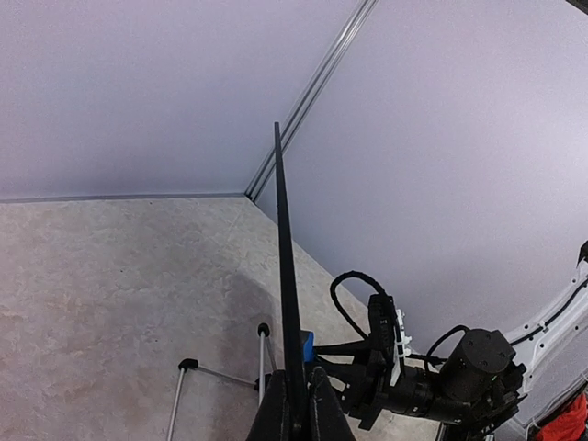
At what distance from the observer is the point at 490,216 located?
2.061ft

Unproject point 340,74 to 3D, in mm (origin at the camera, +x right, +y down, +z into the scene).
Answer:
(121, -387, 795)

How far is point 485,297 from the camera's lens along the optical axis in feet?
2.106

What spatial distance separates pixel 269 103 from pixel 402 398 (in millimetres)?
689

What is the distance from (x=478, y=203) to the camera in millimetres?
642

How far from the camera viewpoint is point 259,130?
0.805m

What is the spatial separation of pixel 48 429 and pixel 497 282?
0.811 meters

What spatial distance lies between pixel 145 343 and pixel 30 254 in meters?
0.203

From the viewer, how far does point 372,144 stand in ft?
2.518

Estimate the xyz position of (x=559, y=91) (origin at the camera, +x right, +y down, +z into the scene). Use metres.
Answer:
(0.581, -0.285, 0.506)

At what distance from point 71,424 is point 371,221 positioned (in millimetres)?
724

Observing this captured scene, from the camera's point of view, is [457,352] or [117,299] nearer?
[457,352]

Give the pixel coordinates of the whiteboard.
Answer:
[284, 276]

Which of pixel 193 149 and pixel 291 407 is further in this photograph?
pixel 193 149

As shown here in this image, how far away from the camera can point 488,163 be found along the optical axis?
0.621 metres

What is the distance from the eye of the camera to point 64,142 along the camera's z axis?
432 mm

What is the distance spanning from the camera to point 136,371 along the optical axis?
1.017ft

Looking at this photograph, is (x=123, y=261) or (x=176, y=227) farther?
(x=176, y=227)
